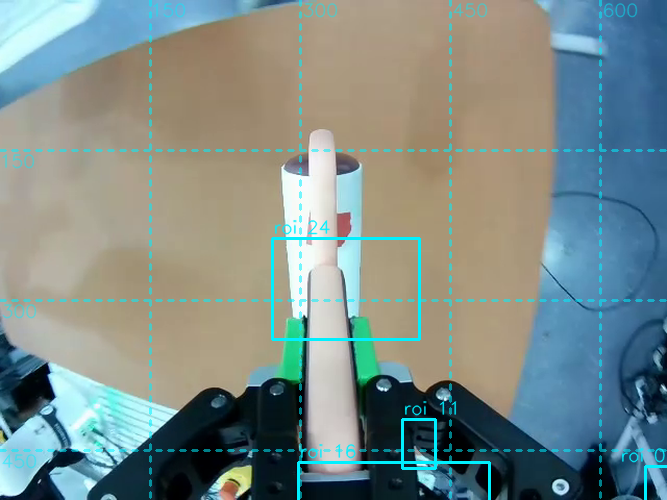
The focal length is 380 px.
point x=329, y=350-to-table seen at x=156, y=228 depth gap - 372 millimetres
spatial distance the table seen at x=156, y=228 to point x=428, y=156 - 378 millimetres
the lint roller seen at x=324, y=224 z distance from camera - 169 millimetres
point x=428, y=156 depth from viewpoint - 384 millimetres
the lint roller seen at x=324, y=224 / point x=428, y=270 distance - 274 millimetres
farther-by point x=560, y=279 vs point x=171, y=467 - 1093 millimetres
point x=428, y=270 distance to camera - 418 millimetres
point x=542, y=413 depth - 1335 millimetres
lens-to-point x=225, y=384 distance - 542 millimetres
